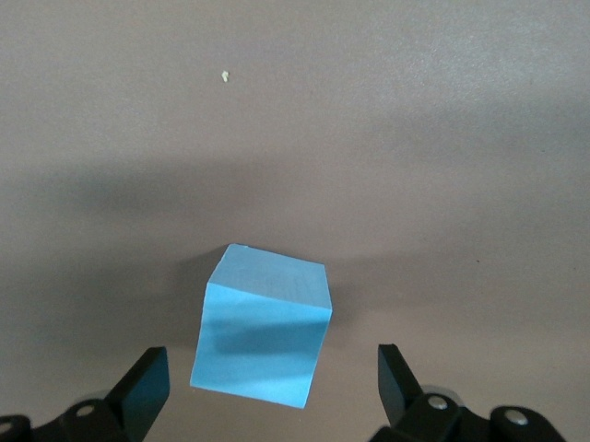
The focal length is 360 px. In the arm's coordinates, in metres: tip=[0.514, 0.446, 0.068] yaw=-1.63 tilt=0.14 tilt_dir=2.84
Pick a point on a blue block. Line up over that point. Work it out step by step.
Blue block: at (263, 324)
Going straight down, the gripper lands at: (274, 346)
Offset right in the picture ~ -0.006 m
Offset up in the picture ~ 0.012 m
Picture right, in the arm's axes = (cos(yaw), sin(yaw)) = (cos(-1.63), sin(-1.63)) = (-0.059, -0.998)
Picture up, in the arm's axes = (-sin(yaw), cos(yaw)) = (0.998, -0.059)
Move = offset right * picture right + offset up * picture up = -0.006 * (-0.059, -0.998) + 0.012 * (0.998, -0.059) = (0.012, 0.005) m
Target = tip + move = (0.514, 0.446) + (0.012, 0.005) = (0.526, 0.451) m
Distance to move = sqrt(0.012**2 + 0.005**2) = 0.013 m
Lined up before moving (within 0.02 m)? 0.013 < 0.02, so yes
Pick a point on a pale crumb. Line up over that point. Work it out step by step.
Pale crumb: at (224, 76)
Going straight down, the gripper lands at: (274, 346)
Offset right in the picture ~ -0.030 m
Offset up in the picture ~ 0.128 m
Picture right, in the arm's axes = (cos(yaw), sin(yaw)) = (cos(-1.63), sin(-1.63)) = (-0.059, -0.998)
Picture up, in the arm's axes = (-sin(yaw), cos(yaw)) = (0.998, -0.059)
Move = offset right * picture right + offset up * picture up = -0.030 * (-0.059, -0.998) + 0.128 * (0.998, -0.059) = (0.130, 0.022) m
Target = tip + move = (0.514, 0.446) + (0.130, 0.022) = (0.644, 0.468) m
Distance to move = sqrt(0.130**2 + 0.022**2) = 0.132 m
Lined up before moving (within 0.02 m)? 0.132 >= 0.02, so no
